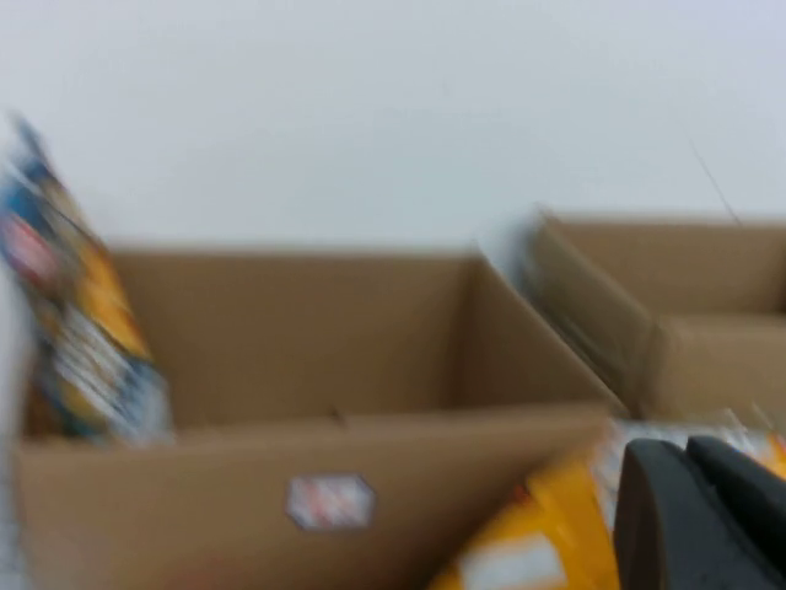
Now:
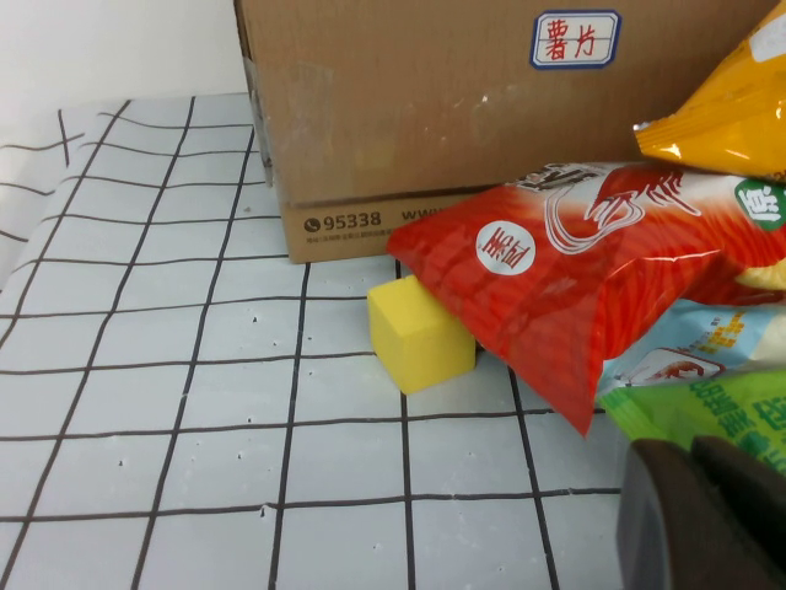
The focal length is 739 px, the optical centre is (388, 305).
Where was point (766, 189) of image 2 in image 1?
out of view
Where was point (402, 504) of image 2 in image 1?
out of view
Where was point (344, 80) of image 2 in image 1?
[115, 538]
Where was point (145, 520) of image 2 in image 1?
out of view
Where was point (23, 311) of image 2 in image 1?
out of view
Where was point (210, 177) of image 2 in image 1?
out of view
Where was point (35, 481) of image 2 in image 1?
out of view
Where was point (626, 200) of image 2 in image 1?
out of view
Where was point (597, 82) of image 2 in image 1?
[355, 539]
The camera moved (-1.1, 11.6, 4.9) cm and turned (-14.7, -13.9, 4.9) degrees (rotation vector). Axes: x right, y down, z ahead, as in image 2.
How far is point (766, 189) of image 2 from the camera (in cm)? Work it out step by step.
In image 1: out of view, so can't triangulate
Estimated depth ≈ 25.3 cm
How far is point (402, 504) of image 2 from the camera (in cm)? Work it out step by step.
In image 1: out of view, so can't triangulate
Estimated depth ≈ 26.7 cm
